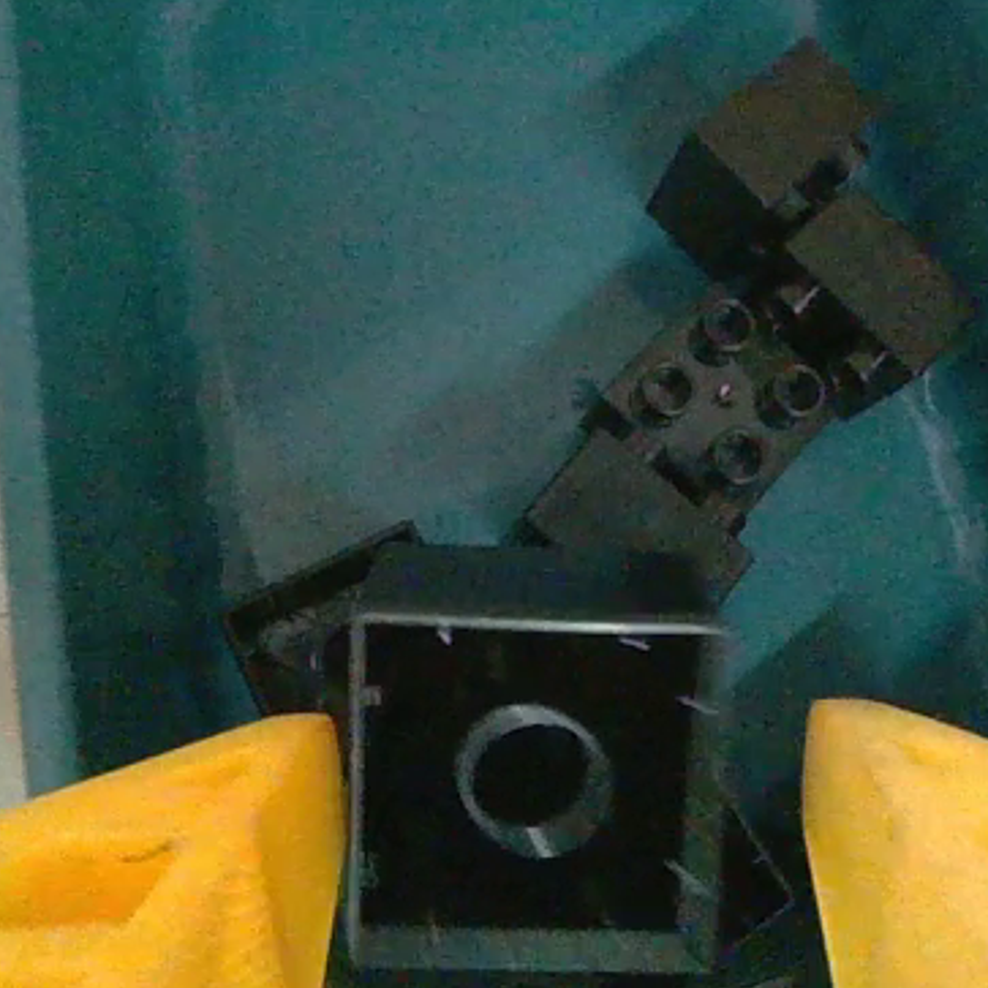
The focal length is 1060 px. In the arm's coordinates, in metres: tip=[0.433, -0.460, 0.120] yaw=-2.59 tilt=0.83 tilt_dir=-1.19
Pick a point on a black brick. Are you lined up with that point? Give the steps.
Black brick: at (532, 782)
Going straight down, the gripper lands at: (574, 762)
Offset right in the picture ≈ -0.003 m
Offset up in the picture ≈ -0.002 m
Picture right, in the arm's axes = (cos(yaw), sin(yaw)) = (cos(-2.59), sin(-2.59)) = (-0.852, -0.524)
Picture up, in the arm's axes = (-sin(yaw), cos(yaw)) = (0.524, -0.852)
Move = offset right × picture right + offset up × picture up = -0.003 × (-0.852, -0.524) + (-0.002) × (0.524, -0.852) = (0.002, 0.003) m
Goal = tip + move = (0.433, -0.460) + (0.002, 0.003) = (0.435, -0.457) m
Length of the move = √(0.002² + 0.003²) = 0.004 m
Lined up (within 0.02 m)? 0.004 < 0.02, so yes
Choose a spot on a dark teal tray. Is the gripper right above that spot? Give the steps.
Dark teal tray: at (83, 265)
Going straight down, the gripper lands at: (574, 762)
Offset right in the picture ≈ -0.059 m
Offset up in the picture ≈ 0.066 m
Picture right, in the arm's axes = (cos(yaw), sin(yaw)) = (cos(-2.59), sin(-2.59)) = (-0.852, -0.524)
Picture up, in the arm's axes = (-sin(yaw), cos(yaw)) = (0.524, -0.852)
Move = offset right × picture right + offset up × picture up = -0.059 × (-0.852, -0.524) + 0.066 × (0.524, -0.852) = (0.085, -0.025) m
Goal = tip + move = (0.433, -0.460) + (0.085, -0.025) = (0.518, -0.485) m
Length of the move = √(0.085² + (-0.025)²) = 0.089 m
Lined up (within 0.02 m)? 0.089 ≥ 0.02, so no
